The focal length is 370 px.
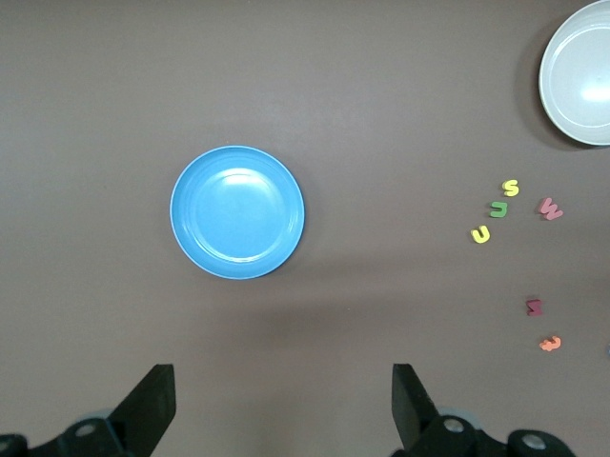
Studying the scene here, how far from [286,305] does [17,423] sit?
49.5 cm

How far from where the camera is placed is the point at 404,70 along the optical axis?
54.0 centimetres

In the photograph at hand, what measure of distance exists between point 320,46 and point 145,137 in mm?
293

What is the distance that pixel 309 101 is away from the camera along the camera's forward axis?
546mm

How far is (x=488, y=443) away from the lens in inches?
4.06

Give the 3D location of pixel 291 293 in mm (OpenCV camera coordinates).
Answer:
(-26, 97, 585)

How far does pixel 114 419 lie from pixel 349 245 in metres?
0.478

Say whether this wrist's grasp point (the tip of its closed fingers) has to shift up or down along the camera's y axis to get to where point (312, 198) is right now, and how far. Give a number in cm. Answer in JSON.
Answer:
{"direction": "up", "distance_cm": 11.4}

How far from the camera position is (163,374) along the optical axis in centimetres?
13.9

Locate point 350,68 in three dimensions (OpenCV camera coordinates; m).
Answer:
(0.062, -0.242, 0.539)

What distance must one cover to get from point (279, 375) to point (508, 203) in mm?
454

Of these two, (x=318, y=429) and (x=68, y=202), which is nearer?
(x=68, y=202)

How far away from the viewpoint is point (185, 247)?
554 mm

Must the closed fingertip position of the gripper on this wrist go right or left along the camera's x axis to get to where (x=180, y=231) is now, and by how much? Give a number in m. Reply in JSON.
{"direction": "left", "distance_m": 0.180}

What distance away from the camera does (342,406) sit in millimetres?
610

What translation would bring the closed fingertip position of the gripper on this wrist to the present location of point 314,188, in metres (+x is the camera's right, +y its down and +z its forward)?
(0.020, -0.130, 0.398)

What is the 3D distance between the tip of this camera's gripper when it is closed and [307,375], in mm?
471

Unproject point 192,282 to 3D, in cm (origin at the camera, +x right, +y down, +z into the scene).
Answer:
(-18.3, 7.8, 58.2)

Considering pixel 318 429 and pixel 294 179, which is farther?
pixel 318 429

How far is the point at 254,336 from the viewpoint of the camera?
59.4 cm

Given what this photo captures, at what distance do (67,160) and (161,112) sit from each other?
0.535 feet

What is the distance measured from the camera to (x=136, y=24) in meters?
0.530

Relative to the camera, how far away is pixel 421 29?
532mm

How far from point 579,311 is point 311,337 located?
0.436m

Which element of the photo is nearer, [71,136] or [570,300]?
[71,136]
